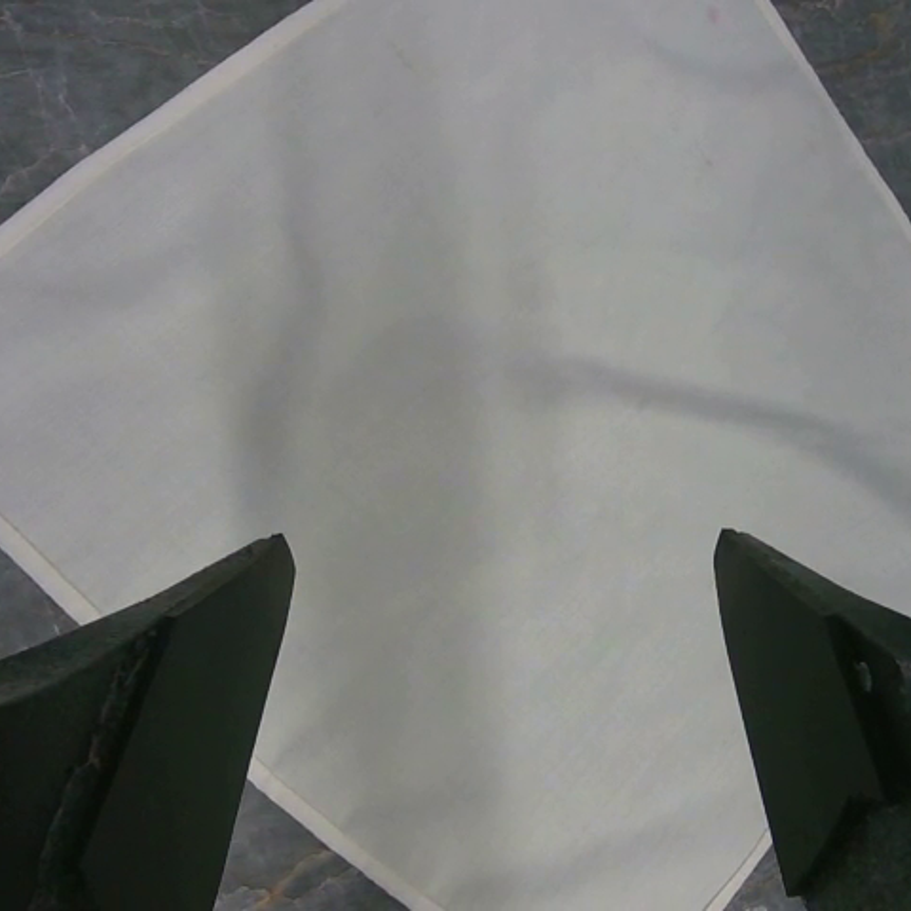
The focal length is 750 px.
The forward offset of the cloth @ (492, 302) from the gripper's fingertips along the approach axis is 21.6cm.
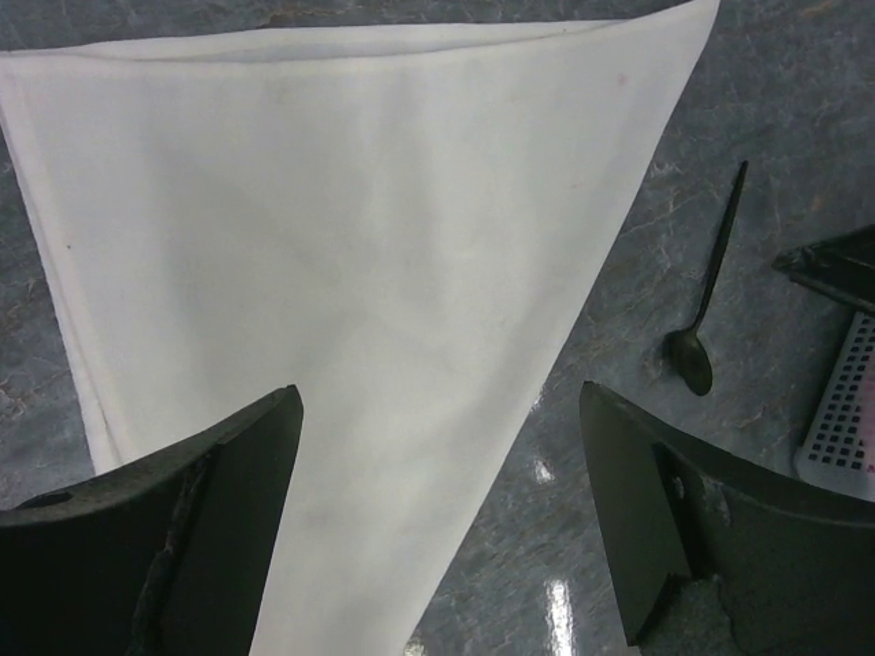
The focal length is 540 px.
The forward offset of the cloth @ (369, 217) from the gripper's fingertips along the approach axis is 16.9cm.
